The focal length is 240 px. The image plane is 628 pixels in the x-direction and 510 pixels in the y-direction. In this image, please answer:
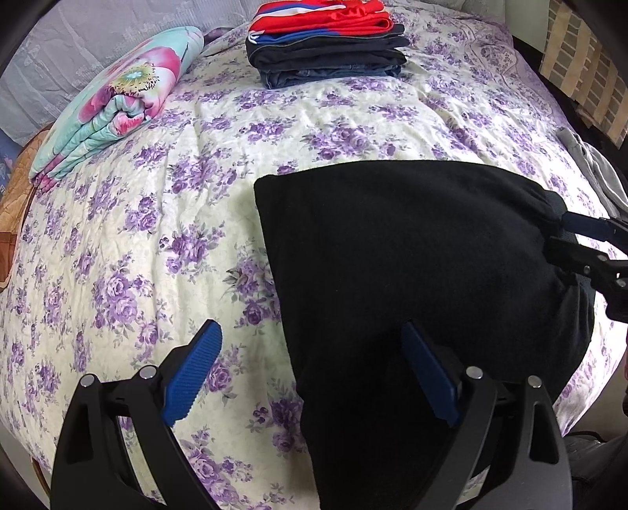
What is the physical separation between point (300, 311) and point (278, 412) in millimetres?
70

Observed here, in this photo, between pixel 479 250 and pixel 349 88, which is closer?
pixel 479 250

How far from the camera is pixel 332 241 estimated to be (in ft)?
0.465

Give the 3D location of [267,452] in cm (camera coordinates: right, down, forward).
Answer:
(-2.8, 12.5, 11.7)

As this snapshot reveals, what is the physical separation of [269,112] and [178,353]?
11.62 inches

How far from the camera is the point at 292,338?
0.135 meters

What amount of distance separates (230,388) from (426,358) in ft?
0.414

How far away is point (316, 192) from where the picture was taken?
0.537 feet

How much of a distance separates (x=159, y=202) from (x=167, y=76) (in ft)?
0.994

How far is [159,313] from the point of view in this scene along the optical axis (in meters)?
0.162

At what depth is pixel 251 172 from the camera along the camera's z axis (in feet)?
0.715

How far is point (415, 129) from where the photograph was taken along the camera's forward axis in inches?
9.11

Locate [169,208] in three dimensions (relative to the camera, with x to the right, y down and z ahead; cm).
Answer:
(-14.0, -4.9, 20.6)

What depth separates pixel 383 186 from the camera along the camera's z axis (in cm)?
15.1

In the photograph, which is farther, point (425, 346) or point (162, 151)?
point (162, 151)

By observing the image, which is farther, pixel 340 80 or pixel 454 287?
pixel 340 80

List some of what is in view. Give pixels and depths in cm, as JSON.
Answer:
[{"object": "flowered bedspread", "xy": [165, 243], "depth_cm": 18.9}, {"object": "black pants", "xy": [412, 266], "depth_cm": 12.4}]

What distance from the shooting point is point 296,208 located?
166 mm
